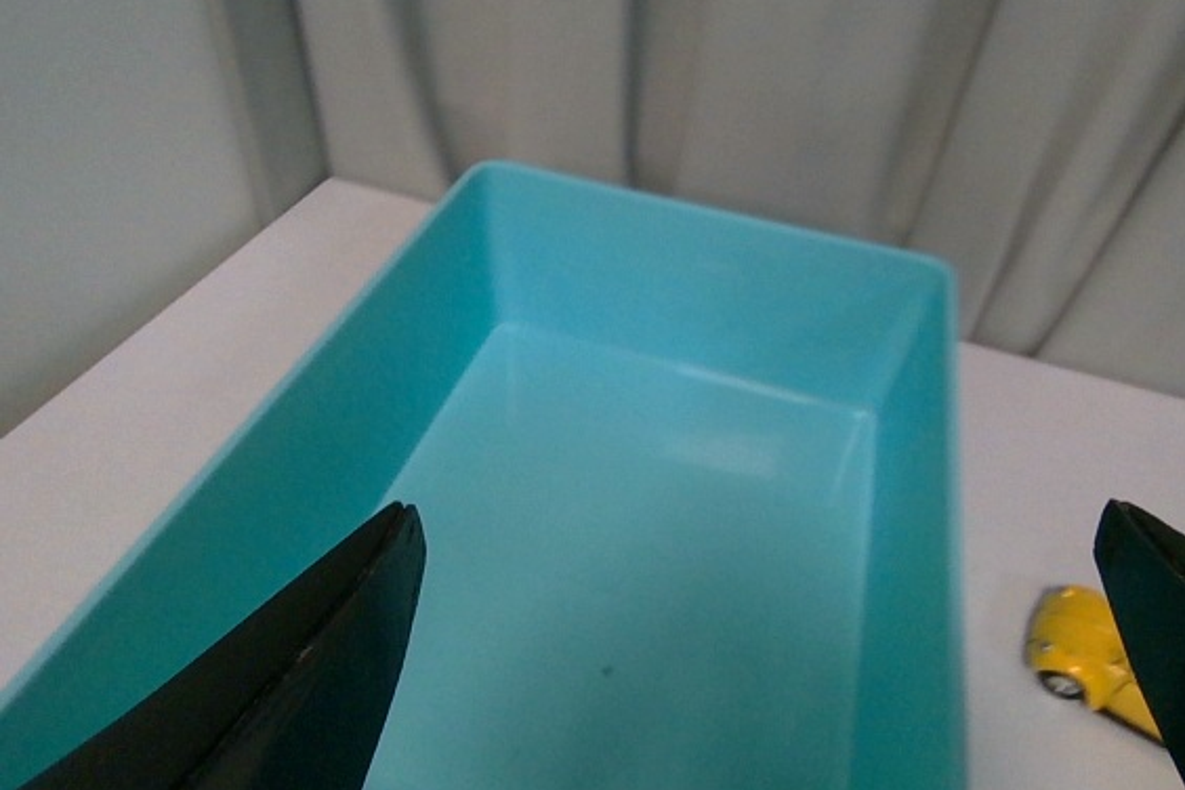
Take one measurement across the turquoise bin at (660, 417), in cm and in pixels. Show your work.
Real size ≈ 24.1 cm
Edge pixels: (183, 494), (954, 494)
Apparent size = 954 - 183 = 771 px
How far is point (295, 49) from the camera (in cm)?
50.5
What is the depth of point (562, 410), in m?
0.433
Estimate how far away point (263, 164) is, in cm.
51.2
